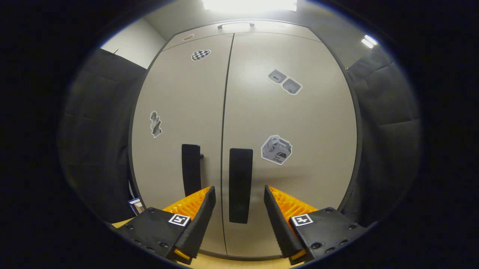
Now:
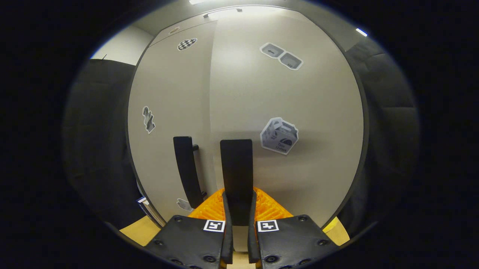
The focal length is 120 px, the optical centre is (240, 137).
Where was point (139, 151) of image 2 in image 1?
[141, 154]
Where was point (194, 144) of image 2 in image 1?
[200, 153]
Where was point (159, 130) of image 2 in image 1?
[166, 136]
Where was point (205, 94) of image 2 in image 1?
[215, 107]
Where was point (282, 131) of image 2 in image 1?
[279, 146]
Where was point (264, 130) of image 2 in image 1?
[264, 144]
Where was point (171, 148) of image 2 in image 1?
[178, 154]
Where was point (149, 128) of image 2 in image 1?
[155, 133]
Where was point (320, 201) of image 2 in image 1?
hidden
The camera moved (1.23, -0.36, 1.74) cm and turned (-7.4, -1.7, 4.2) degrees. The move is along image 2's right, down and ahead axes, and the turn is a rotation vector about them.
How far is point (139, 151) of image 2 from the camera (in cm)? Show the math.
Same point in image 1: (141, 154)
Lens distortion: too large to triangulate
Depth by eye ≈ 21.4 cm
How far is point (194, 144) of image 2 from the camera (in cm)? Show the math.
Same point in image 1: (200, 153)
Lens distortion: small
With the camera's turn undone = (200, 153) rotated by (7.4, 1.7, -4.2) degrees = (205, 140)
Disparity in x = 205 − 194 = 11 px
Pixels from centre = 205 − 240 = -35 px
Depth = (focal length × move right − pixels from centre × move ahead) / disparity = (120 × 1.23 − (-35) × 1.74) / 11 = (147.6 − (-60.9)) / 11 = 208.5 / 11 = 19.0 cm
